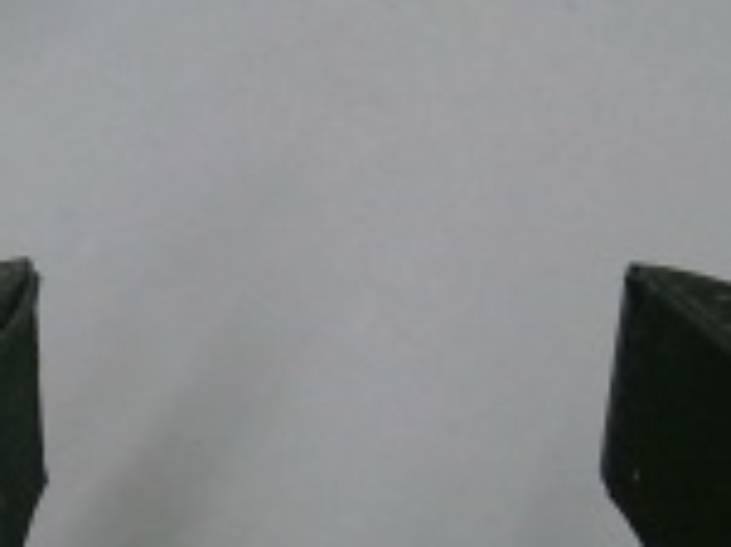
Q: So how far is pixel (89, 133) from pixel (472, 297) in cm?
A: 6.9
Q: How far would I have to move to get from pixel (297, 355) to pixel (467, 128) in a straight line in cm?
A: 5.5
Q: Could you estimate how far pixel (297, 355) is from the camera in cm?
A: 16.6
